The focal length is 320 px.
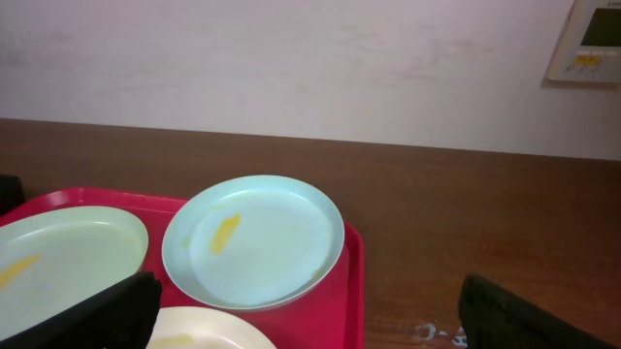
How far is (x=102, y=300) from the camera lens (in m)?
0.072

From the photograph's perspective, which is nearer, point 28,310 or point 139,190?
point 28,310

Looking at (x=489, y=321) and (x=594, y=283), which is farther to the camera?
(x=594, y=283)

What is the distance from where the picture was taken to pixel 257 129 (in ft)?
2.120

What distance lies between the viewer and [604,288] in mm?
316

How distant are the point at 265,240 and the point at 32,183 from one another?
15.07 inches

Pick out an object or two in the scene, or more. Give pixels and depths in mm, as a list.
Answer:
- white wall panel [592,40]: 502 mm

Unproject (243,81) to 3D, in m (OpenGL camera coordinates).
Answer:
(-0.124, 0.175, -0.603)

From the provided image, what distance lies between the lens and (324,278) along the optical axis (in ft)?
1.037

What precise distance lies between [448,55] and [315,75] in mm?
235

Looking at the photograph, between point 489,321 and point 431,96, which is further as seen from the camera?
point 431,96

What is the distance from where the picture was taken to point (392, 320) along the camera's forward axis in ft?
0.914

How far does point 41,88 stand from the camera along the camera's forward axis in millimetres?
653

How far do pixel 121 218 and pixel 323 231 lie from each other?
0.239 meters

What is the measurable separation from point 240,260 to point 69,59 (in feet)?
1.927

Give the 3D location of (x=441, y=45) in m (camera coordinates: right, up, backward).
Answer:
(0.230, 0.221, -0.539)

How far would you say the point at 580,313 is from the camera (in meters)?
0.290

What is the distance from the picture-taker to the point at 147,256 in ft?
1.106
